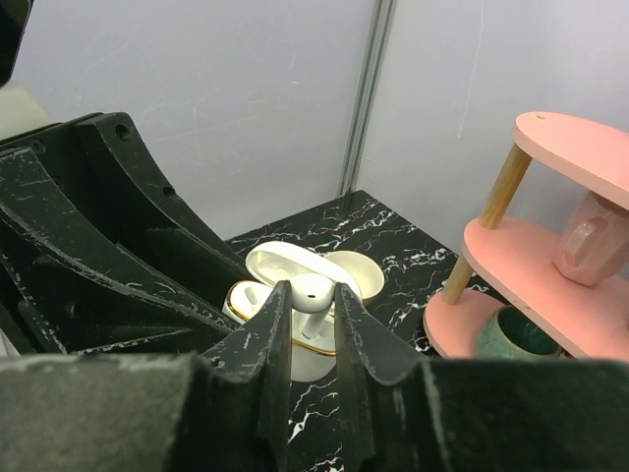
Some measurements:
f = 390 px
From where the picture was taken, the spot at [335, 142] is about 877 millimetres away.
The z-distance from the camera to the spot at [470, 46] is 655 millimetres.
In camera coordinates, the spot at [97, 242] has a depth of 137 millimetres.
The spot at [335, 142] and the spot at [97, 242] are 782 millimetres apart.
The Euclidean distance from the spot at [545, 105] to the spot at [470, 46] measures 164 millimetres.
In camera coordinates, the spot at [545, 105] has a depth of 600 millimetres.
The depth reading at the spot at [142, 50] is 522 millimetres.
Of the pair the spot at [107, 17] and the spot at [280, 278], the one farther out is the spot at [107, 17].
